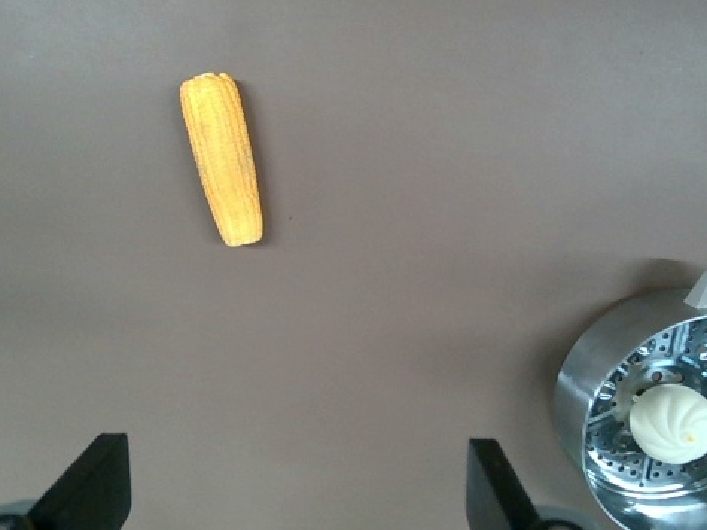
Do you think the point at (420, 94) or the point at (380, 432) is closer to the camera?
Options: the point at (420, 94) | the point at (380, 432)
the point at (420, 94)
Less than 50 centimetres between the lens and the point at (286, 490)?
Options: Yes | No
No
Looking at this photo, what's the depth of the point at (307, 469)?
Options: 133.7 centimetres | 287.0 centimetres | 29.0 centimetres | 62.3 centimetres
62.3 centimetres
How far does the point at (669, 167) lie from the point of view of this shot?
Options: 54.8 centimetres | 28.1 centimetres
54.8 centimetres
